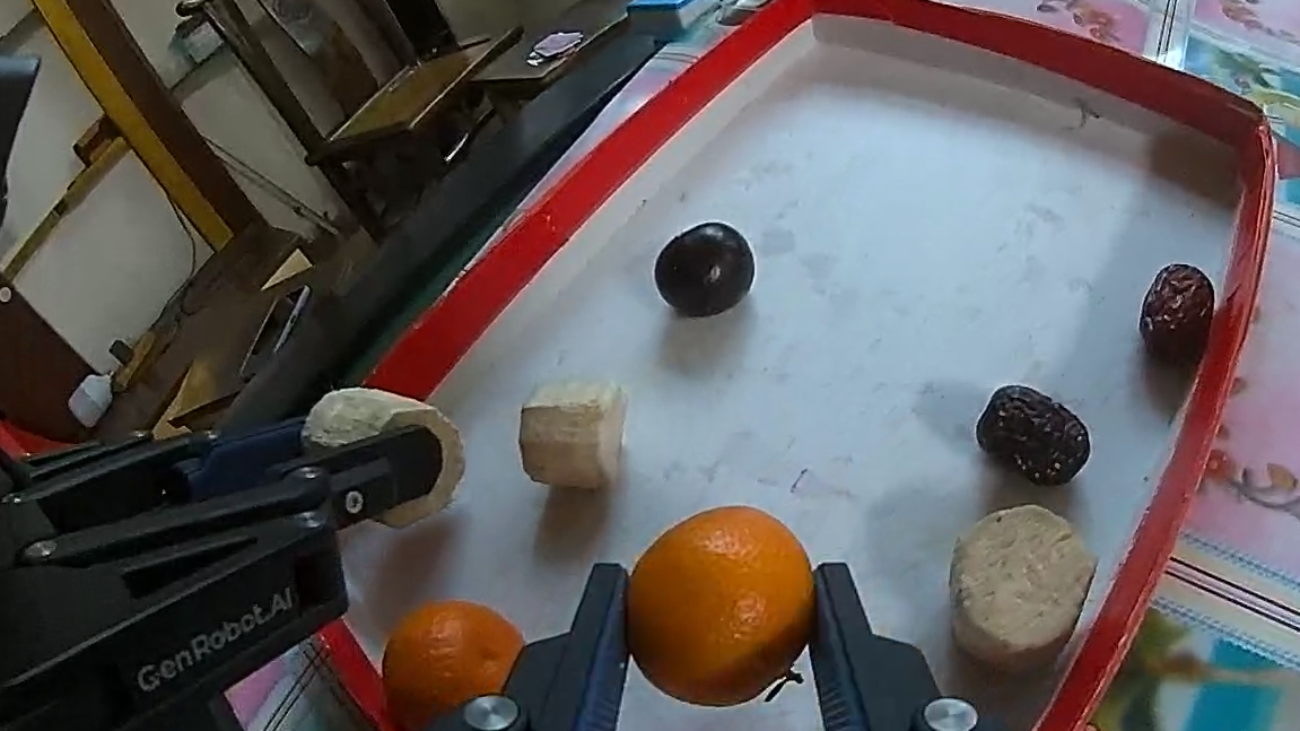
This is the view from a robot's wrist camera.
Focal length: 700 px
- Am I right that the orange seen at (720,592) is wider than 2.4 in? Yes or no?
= no
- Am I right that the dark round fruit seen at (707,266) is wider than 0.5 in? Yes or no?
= yes
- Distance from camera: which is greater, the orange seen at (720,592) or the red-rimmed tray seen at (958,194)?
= red-rimmed tray
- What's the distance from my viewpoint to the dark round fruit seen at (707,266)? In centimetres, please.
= 20
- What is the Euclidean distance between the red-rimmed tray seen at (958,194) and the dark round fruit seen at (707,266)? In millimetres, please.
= 89
